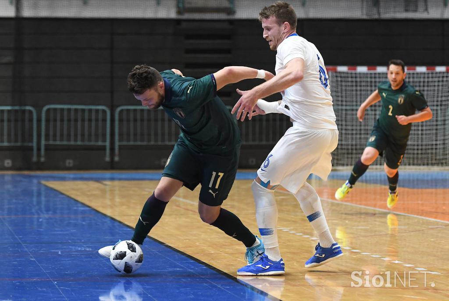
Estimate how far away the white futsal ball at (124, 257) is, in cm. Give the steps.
Opposite edges: (109, 257), (143, 257)
Real span ≈ 23.7 cm
Span in the image = 143 - 109 = 34 px
Focal length ≈ 1210 px
Distance from the camera = focal length * real span / span in the image = 1210 * 23.7 / 34 = 843.4 cm
